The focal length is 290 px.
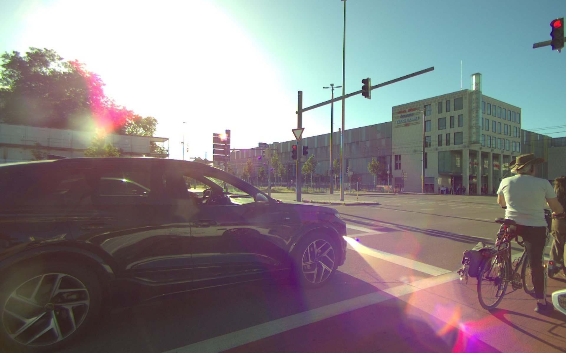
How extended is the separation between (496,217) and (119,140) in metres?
49.2

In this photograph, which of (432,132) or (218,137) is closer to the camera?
(218,137)

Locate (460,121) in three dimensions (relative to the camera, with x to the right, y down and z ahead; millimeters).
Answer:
(36654, -11638, 60833)

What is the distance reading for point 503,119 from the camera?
69.7 m

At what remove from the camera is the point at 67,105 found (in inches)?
1850

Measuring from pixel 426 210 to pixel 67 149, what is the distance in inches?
1803

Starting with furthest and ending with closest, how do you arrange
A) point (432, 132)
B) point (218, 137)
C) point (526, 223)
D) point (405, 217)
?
point (432, 132)
point (218, 137)
point (405, 217)
point (526, 223)

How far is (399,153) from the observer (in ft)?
236

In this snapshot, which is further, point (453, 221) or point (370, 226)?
point (453, 221)

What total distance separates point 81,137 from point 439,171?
6835 centimetres

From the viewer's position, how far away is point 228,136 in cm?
3340

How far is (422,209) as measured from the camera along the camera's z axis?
14.3 metres

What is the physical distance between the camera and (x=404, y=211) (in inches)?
515

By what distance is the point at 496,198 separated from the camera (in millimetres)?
3794

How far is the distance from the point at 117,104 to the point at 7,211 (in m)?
70.5

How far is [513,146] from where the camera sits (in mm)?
72613

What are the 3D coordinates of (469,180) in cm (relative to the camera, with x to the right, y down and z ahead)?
(4643, 38, 7297)

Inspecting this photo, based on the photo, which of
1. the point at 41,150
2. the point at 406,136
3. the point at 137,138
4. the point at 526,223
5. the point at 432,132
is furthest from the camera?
the point at 406,136

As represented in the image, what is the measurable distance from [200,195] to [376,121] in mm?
79117

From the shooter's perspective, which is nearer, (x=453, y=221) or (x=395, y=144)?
(x=453, y=221)

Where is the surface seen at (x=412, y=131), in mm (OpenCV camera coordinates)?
(30394, -10893, 69350)

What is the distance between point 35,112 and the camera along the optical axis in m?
45.7

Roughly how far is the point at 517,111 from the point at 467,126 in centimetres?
2580
